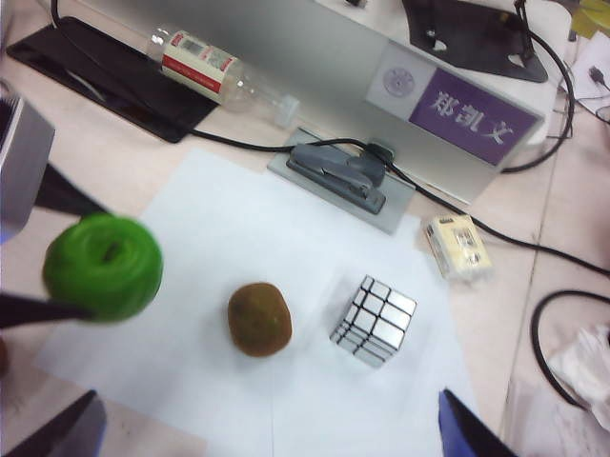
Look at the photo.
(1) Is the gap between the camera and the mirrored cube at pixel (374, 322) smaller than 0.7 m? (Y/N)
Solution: Y
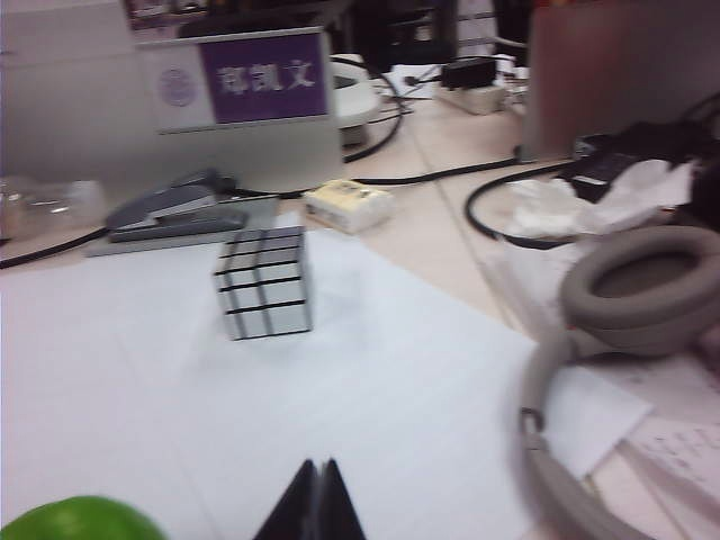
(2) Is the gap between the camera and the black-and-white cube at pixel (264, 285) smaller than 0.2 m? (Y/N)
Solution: N
